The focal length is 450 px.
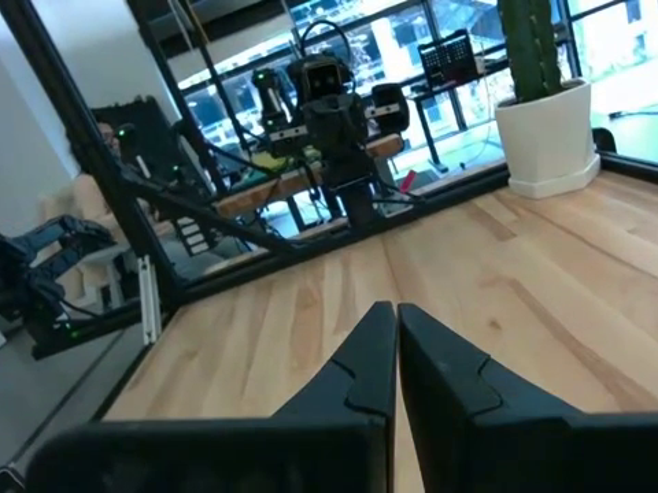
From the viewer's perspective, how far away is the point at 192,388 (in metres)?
0.51

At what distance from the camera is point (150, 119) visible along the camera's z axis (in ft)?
7.11

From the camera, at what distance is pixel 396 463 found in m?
0.30

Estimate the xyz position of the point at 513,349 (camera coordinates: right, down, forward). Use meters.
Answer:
(0.155, 0.087, 0.362)

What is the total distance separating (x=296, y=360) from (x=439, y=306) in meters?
0.16

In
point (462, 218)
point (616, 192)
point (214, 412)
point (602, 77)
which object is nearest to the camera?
point (214, 412)

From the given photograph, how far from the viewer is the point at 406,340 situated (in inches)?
3.48

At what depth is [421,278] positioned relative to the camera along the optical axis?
1.799ft

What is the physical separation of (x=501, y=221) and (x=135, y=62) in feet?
10.79

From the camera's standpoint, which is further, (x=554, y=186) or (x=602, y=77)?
(x=602, y=77)

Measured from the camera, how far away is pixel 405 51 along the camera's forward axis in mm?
3988

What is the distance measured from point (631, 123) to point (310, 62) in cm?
413.9

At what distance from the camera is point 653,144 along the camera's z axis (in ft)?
9.96

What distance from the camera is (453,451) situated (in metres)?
0.07

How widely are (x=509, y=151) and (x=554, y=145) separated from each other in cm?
6.7

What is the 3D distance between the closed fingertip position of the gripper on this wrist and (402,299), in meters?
0.42

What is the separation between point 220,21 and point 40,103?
181.6 centimetres

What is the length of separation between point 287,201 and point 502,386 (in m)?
1.77

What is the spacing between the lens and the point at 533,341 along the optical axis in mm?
361

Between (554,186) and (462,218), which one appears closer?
(554,186)

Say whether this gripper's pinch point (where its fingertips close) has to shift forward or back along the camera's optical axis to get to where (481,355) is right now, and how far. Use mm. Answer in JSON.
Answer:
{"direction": "back", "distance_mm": 34}

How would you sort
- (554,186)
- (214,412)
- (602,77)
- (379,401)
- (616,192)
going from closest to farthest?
1. (379,401)
2. (214,412)
3. (616,192)
4. (554,186)
5. (602,77)

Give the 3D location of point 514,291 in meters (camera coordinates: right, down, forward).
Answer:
(0.190, 0.045, 0.441)

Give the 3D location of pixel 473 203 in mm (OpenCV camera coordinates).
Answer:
(242, -72, 725)

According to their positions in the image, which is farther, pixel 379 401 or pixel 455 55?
pixel 455 55

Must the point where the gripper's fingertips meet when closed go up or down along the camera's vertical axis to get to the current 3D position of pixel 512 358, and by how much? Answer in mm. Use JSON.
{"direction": "down", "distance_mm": 73}

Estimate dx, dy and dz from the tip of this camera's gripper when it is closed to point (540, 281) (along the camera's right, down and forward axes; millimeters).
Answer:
(197, 17, 329)
